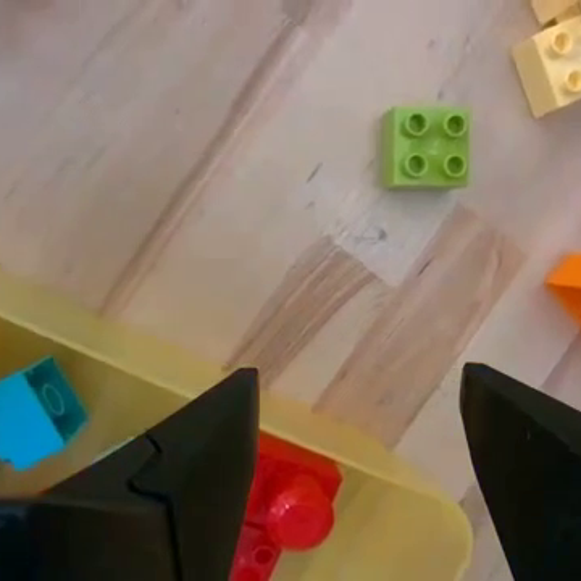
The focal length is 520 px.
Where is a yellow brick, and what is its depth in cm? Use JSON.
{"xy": [567, 65], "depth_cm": 21.3}
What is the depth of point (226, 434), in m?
0.079
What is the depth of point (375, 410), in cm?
23.9
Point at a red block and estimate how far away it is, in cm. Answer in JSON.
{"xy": [299, 478], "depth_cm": 20.4}
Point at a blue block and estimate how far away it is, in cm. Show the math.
Position in the image: (29, 410)
Endpoints: (8, 378), (51, 454)
Apparent span = sqrt((51 - 8)^2 + (454 - 378)^2) = 87 px
Real span ≈ 3.1 cm
Distance from the camera = focal length * real span / apparent span = 520 * 3.1 / 87 = 18.5 cm
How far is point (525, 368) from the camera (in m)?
0.248
